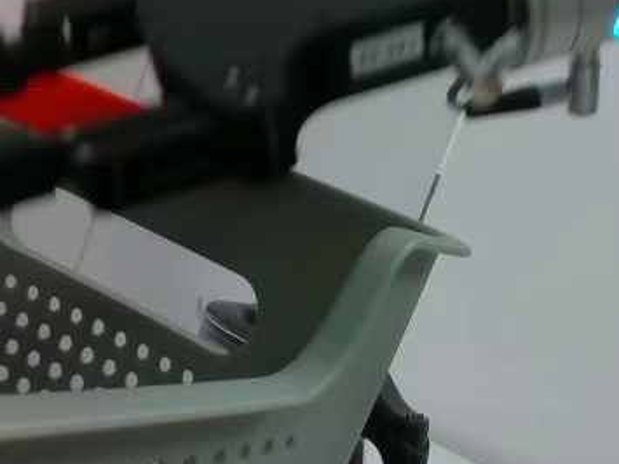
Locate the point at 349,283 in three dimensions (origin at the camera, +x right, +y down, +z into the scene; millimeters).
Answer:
(9, 11, 229)

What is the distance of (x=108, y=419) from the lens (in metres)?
0.160

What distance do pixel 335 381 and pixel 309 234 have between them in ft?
0.340

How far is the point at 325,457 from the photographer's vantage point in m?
0.263

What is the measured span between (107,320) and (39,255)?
1.49 inches

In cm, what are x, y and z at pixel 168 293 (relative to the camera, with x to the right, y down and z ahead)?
(-8.4, 3.7, 64.2)

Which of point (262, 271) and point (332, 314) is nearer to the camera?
point (332, 314)

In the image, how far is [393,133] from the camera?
862 mm

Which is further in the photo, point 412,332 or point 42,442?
point 412,332

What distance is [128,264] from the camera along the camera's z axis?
1.975 ft

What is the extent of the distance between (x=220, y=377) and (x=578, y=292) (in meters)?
0.548

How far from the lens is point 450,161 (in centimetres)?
88.5

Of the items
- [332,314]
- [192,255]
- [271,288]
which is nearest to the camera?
[332,314]

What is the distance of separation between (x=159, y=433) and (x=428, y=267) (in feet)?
0.331

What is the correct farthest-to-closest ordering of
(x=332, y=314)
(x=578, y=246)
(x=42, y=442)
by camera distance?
(x=578, y=246) > (x=332, y=314) > (x=42, y=442)

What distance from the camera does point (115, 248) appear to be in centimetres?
58.9

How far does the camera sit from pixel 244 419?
21.3cm

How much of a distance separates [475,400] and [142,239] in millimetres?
371

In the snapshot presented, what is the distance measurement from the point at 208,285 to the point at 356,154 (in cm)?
23.8

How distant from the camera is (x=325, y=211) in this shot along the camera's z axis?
0.322m

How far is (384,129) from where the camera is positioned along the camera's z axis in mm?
860

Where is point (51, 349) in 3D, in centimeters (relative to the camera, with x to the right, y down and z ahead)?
(-8.8, 4.1, 37.1)
